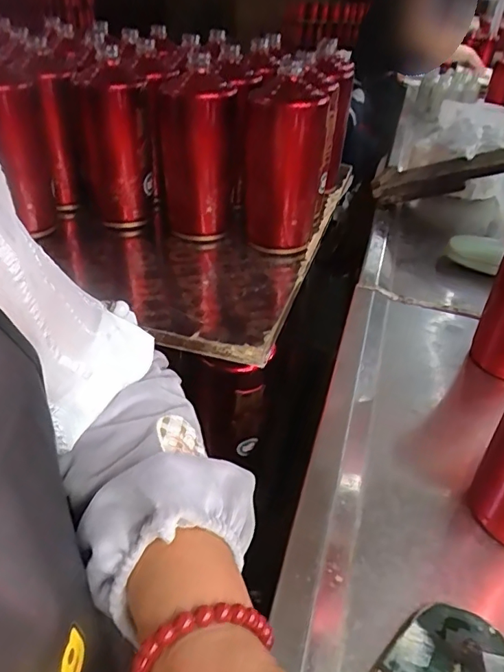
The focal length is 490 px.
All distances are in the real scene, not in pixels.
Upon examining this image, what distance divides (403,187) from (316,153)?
333 mm

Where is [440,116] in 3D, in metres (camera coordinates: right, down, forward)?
(0.583, -0.678, 1.530)

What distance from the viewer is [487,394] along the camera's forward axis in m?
0.500

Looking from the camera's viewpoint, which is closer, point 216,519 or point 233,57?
point 216,519

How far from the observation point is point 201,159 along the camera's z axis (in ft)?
1.902

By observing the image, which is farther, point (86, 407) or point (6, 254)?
point (86, 407)

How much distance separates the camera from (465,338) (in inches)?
22.20

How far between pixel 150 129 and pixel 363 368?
1.207 ft

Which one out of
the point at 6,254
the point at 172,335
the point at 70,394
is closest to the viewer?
the point at 6,254

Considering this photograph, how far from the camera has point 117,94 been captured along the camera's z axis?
56.5cm

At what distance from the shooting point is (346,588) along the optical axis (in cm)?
31.2

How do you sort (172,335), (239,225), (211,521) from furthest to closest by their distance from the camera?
(239,225) > (172,335) > (211,521)

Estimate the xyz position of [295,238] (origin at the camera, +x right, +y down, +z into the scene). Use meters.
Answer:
(0.052, -0.115, 0.587)

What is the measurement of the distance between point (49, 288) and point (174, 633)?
0.566 feet

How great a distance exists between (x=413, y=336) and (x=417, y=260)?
0.686ft

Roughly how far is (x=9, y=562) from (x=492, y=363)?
0.491 m

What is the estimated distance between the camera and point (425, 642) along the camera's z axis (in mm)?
282

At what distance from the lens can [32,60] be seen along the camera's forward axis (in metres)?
0.593

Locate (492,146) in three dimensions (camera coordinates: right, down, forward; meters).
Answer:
(0.435, -0.342, 0.895)

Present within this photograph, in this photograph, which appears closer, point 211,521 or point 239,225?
point 211,521

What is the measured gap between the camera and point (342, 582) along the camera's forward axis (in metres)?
0.314

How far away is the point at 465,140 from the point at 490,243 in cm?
28.8

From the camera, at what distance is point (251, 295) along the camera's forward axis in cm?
50.4
